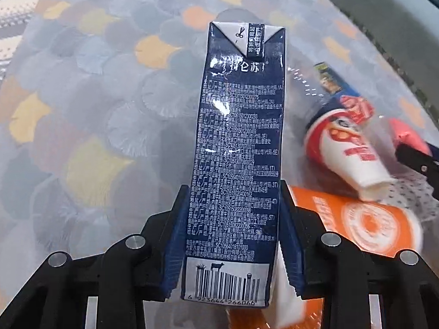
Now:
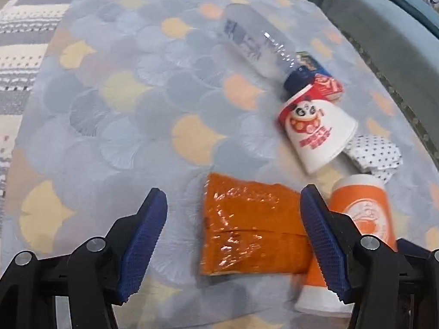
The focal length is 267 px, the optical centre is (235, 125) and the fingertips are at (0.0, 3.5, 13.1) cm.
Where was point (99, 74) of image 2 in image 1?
[59, 152]
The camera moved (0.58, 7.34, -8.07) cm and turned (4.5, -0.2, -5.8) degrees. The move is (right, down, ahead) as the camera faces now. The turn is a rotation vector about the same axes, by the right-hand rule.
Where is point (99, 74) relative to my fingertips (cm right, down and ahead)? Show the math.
Match in image 1: (59, 152)
Lens distortion: too large to triangulate
Estimated depth ≈ 25.7 cm
Right of the camera ≈ -14.6 cm
Down from the camera ≈ -5.5 cm
From the fingertips = (right, down, depth) − fingertips = (-14.6, -5.5, 25.7) − (0.0, 3.5, 13.1) = (-14.6, -9.0, 12.6) cm
Between the fingers? no
